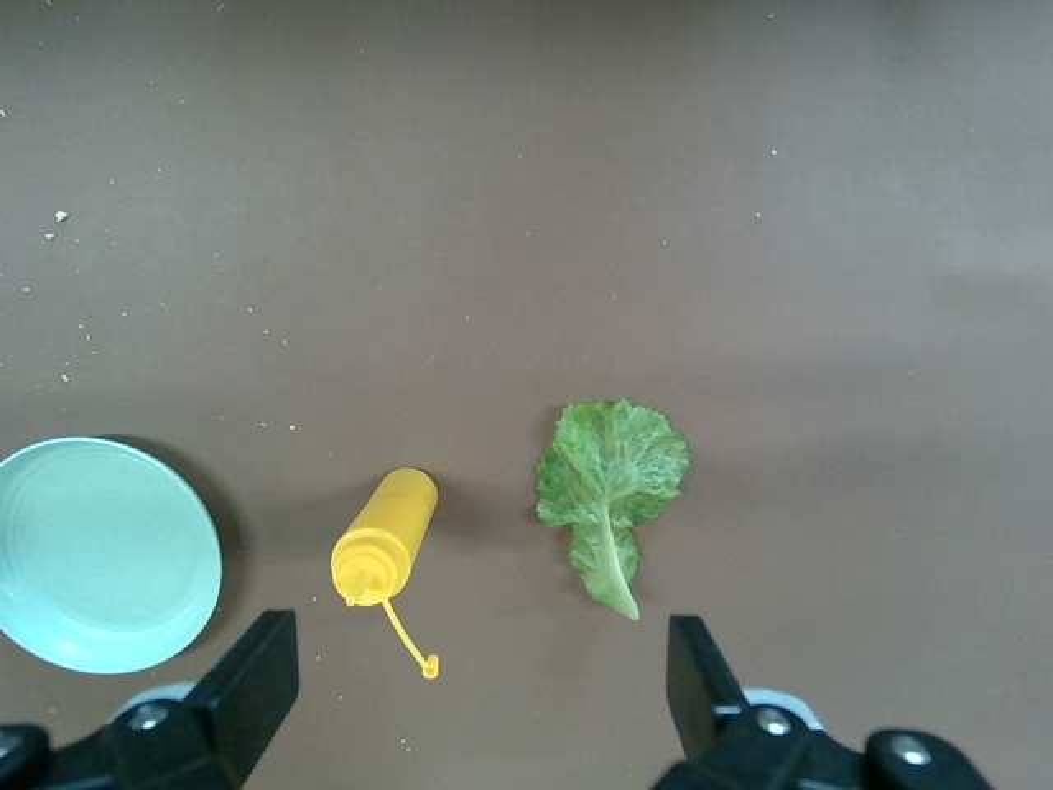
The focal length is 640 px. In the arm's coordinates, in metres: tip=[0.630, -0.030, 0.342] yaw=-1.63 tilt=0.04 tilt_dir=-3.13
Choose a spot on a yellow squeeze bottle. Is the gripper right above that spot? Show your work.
Yellow squeeze bottle: at (374, 555)
Spot straight below the gripper: (511, 406)
Offset right in the picture ~ -0.079 m
Offset up in the picture ~ -0.061 m
Picture right, in the arm's axes = (cos(yaw), sin(yaw)) = (cos(-1.63), sin(-1.63)) = (-0.059, -0.998)
Picture up, in the arm's axes = (-sin(yaw), cos(yaw)) = (0.998, -0.059)
Move = offset right * picture right + offset up * picture up = -0.079 * (-0.059, -0.998) + (-0.061) * (0.998, -0.059) = (-0.056, 0.082) m
Target = tip + move = (0.630, -0.030) + (-0.056, 0.082) = (0.574, 0.052) m
Distance to move = sqrt((-0.056)**2 + 0.082**2) = 0.099 m
Lined up (within 0.02 m)? 0.099 >= 0.02, so no
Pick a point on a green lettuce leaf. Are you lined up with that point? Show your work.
Green lettuce leaf: at (612, 468)
Spot straight below the gripper: (511, 406)
Offset right in the picture ~ 0.078 m
Offset up in the picture ~ -0.047 m
Picture right, in the arm's axes = (cos(yaw), sin(yaw)) = (cos(-1.63), sin(-1.63)) = (-0.059, -0.998)
Picture up, in the arm's axes = (-sin(yaw), cos(yaw)) = (0.998, -0.059)
Move = offset right * picture right + offset up * picture up = 0.078 * (-0.059, -0.998) + (-0.047) * (0.998, -0.059) = (-0.052, -0.075) m
Target = tip + move = (0.630, -0.030) + (-0.052, -0.075) = (0.578, -0.105) m
Distance to move = sqrt((-0.052)**2 + (-0.075)**2) = 0.091 m
Lined up (within 0.02 m)? 0.091 >= 0.02, so no
